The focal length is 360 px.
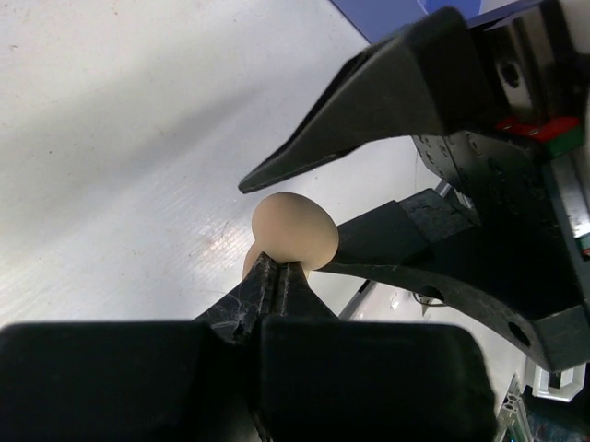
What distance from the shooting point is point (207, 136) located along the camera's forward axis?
0.27 m

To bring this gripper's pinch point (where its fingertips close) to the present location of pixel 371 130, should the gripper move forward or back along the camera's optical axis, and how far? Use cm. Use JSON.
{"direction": "back", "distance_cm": 5.4}

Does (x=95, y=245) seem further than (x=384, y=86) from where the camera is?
Yes

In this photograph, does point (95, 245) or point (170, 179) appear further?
point (170, 179)

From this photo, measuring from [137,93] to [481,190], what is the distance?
0.716ft

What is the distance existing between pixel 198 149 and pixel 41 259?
0.12 m

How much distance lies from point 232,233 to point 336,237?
156 mm

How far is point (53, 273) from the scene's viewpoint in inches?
8.33

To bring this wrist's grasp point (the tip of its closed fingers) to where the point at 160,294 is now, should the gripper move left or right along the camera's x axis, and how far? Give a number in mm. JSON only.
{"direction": "left", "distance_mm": 89}

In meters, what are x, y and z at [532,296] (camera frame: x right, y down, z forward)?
(0.060, 0.018, 0.091)

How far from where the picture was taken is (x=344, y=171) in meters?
0.37

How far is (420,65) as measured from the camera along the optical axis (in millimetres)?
67

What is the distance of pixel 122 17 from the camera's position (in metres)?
0.23

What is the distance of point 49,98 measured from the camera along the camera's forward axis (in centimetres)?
20.5

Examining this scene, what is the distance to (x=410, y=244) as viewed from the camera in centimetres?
13.6

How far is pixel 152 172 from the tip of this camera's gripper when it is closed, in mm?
142

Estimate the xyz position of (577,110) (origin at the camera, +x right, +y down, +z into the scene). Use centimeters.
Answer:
(5.6, -2.3, 7.2)

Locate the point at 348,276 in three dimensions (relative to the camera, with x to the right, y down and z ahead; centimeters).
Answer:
(5.6, 5.6, 38.7)

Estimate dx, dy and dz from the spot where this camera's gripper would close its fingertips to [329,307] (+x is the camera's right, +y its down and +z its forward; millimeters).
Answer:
(41, 68, 223)

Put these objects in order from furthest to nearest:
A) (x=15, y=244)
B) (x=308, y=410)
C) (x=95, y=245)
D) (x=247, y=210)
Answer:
(x=247, y=210) > (x=95, y=245) > (x=15, y=244) > (x=308, y=410)

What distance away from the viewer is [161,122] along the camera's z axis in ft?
0.81

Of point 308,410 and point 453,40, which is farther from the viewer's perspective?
point 453,40

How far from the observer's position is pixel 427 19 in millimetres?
66

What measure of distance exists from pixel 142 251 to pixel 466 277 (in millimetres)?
207

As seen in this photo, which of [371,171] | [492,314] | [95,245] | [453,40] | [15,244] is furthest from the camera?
[371,171]

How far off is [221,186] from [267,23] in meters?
0.14
